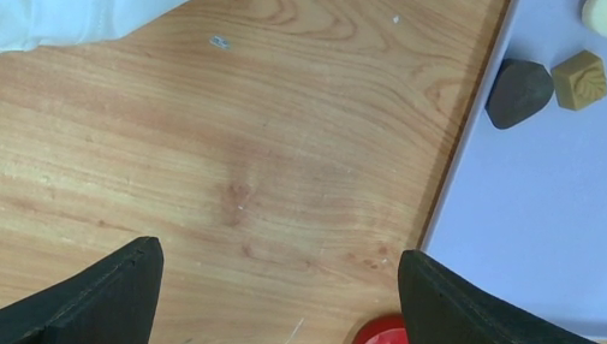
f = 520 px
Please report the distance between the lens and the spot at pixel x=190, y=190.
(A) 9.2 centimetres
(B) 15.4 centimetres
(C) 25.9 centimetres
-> (C)
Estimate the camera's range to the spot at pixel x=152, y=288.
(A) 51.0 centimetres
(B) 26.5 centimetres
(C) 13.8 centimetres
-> (C)
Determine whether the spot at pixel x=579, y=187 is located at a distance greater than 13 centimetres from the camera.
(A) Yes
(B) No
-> (A)
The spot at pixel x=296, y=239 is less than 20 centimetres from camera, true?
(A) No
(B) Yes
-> (A)
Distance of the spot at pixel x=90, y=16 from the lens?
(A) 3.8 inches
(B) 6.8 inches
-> (B)
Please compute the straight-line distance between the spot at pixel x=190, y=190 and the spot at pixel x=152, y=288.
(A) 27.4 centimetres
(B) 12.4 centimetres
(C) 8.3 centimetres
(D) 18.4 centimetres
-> (B)
